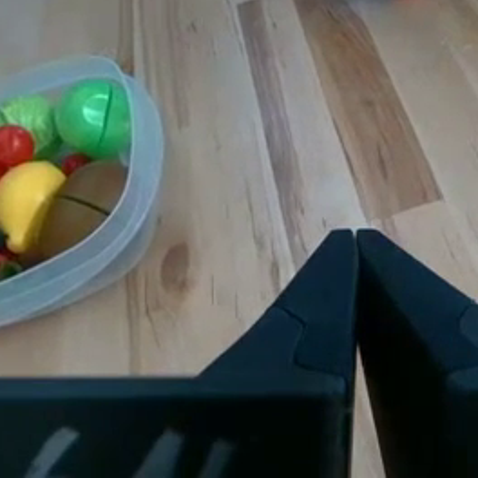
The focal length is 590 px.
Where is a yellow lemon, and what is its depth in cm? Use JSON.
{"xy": [26, 189], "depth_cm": 32.6}
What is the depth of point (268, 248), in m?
0.325
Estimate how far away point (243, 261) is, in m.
0.324
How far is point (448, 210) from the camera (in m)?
0.315
